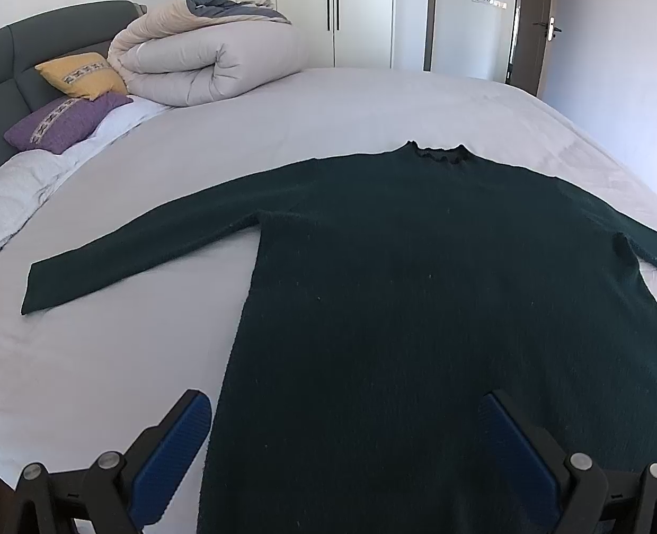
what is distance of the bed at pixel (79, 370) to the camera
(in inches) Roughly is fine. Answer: 9 inches.
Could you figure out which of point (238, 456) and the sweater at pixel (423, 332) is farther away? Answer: The sweater at pixel (423, 332).
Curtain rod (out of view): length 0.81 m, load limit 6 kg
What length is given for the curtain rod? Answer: 0.81 m
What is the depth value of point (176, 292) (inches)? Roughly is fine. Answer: 12 inches.
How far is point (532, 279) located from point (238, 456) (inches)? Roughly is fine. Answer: 13 inches.
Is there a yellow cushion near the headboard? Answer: Yes, a yellow cushion is resting by the headboard.
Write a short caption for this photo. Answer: Dark green long-sleeved top laid out on a bed
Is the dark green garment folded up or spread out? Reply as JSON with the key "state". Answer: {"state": "spread out"}
